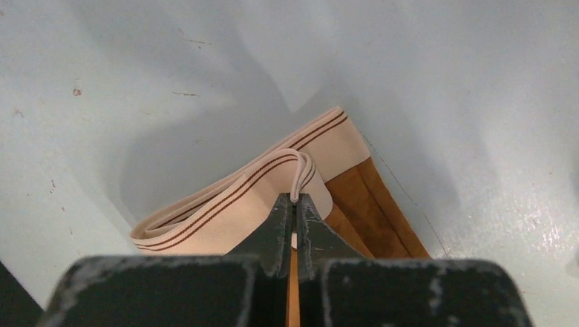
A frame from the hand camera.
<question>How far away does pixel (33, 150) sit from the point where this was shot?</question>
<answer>about 18.1 centimetres</answer>
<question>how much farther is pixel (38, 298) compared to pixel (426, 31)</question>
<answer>about 3.1 centimetres</answer>
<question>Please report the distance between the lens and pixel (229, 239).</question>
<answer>about 18.2 centimetres</answer>
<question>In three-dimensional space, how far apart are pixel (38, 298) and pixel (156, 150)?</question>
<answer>about 12.9 centimetres</answer>
